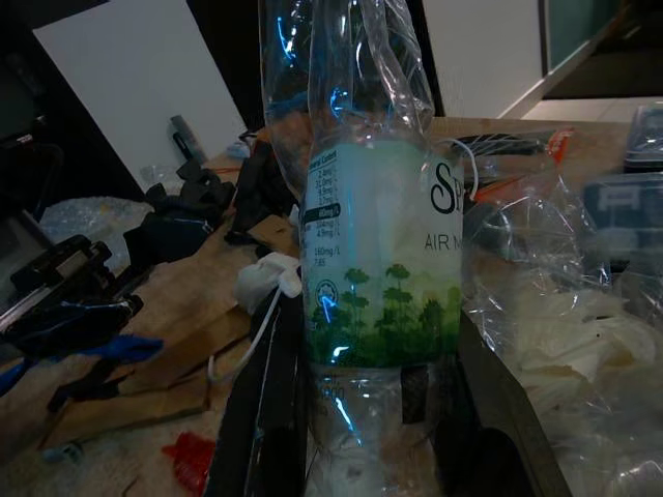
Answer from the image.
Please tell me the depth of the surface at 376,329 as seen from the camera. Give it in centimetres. 6.6 centimetres
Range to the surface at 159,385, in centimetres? 35.5 centimetres
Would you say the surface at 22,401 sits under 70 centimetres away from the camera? yep
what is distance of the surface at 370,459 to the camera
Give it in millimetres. 69 millimetres
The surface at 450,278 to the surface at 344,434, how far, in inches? 1.2 inches
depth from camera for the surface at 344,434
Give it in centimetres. 7.0 centimetres
